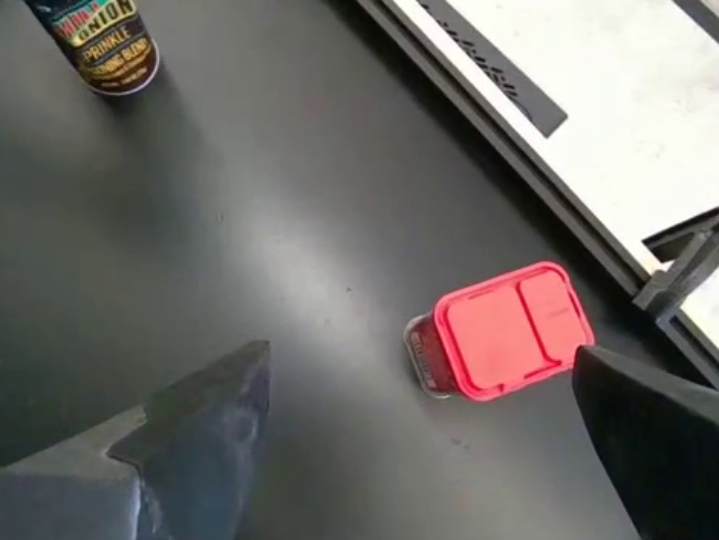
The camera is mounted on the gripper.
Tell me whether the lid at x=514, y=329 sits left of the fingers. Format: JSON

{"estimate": false}

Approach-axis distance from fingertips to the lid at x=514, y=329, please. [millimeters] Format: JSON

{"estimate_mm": 95}

